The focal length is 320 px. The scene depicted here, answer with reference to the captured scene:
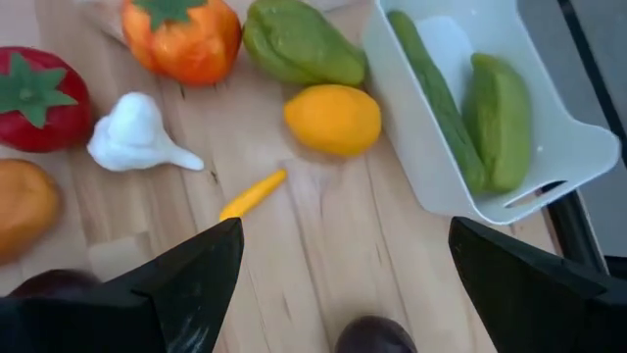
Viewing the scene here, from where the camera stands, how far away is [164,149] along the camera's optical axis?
23.0 centimetres

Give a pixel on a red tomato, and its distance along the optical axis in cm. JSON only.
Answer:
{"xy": [39, 98], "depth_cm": 19.3}

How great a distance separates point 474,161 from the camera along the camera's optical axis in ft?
0.842

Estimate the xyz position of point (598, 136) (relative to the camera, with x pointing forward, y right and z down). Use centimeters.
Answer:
(24.4, 21.8, -3.3)

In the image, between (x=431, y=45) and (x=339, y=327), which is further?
(x=431, y=45)

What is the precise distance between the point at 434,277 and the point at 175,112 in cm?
26.7

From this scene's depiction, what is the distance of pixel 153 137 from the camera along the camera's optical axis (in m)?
0.219

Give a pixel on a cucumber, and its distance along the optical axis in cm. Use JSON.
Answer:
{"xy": [436, 97], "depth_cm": 25.8}

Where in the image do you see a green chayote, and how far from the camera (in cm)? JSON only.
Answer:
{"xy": [299, 44], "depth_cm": 22.7}

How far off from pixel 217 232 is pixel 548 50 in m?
1.823

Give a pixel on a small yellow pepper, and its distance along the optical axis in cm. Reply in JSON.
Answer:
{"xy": [252, 194], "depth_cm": 25.4}

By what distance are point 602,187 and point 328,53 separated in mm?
1678

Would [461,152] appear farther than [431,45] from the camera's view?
No

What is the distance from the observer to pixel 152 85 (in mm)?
262

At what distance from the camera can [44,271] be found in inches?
9.06

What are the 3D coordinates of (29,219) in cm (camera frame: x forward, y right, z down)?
(19.8, -18.3, 2.5)

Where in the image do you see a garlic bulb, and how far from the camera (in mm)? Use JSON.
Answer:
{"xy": [133, 134], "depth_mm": 208}

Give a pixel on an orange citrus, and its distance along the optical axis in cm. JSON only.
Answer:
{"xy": [333, 118], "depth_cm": 23.6}

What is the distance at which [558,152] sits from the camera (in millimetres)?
260

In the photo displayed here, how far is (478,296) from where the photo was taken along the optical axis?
9.0 cm

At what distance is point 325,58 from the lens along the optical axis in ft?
0.774

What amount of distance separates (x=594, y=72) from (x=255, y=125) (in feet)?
6.059

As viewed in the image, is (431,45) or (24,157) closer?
(24,157)
